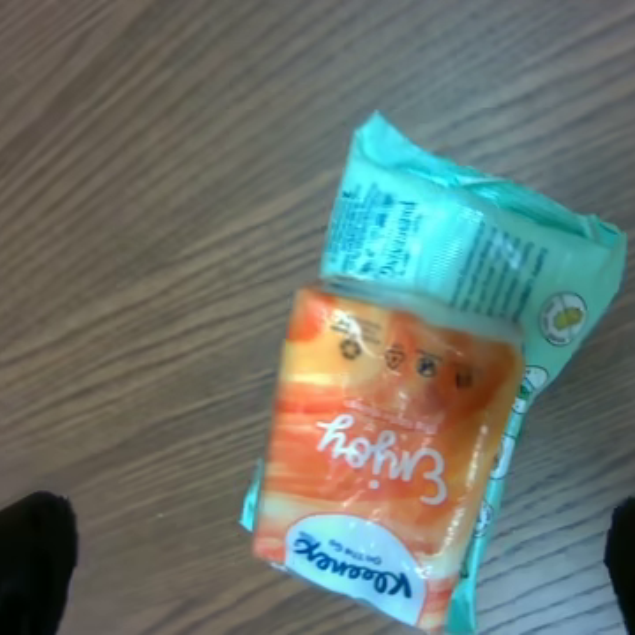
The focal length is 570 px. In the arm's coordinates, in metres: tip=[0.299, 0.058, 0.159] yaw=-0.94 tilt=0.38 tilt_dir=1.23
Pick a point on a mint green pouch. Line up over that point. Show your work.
Mint green pouch: pixel (445, 235)
Spot straight below the gripper: (380, 449)
Offset right in the image ~ 0.012 m
Offset up in the image ~ 0.048 m
Image right, in the arm's axes = (cos(yaw), sin(yaw)) = (cos(-0.94), sin(-0.94)) = (0.590, -0.808)
Image up, in the arm's axes = (-sin(yaw), cos(yaw)) = (0.808, 0.590)
Move = offset right * image right + offset up * image up = 0.012 * (0.590, -0.808) + 0.048 * (0.808, 0.590) = (0.046, 0.019) m
New position = tip + move = (0.299, 0.058) + (0.046, 0.019) = (0.345, 0.077) m
Distance to move = sqrt(0.046**2 + 0.019**2) = 0.050 m
Lined up to begin with (within 0.02 m)? 0.050 >= 0.02, so no
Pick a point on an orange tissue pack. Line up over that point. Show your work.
Orange tissue pack: pixel (403, 369)
Spot straight below the gripper: (380, 449)
Offset right in the image ~ 0.004 m
Offset up in the image ~ 0.019 m
Image right, in the arm's axes = (cos(yaw), sin(yaw)) = (cos(-0.94), sin(-0.94)) = (0.590, -0.808)
Image up, in the arm's axes = (-sin(yaw), cos(yaw)) = (0.808, 0.590)
Move = offset right * image right + offset up * image up = 0.004 * (0.590, -0.808) + 0.019 * (0.808, 0.590) = (0.018, 0.008) m
New position = tip + move = (0.299, 0.058) + (0.018, 0.008) = (0.317, 0.066) m
Distance to move = sqrt(0.018**2 + 0.008**2) = 0.01970 m
Lined up to begin with (within 0.02 m)? 0.01970 < 0.02, so yes
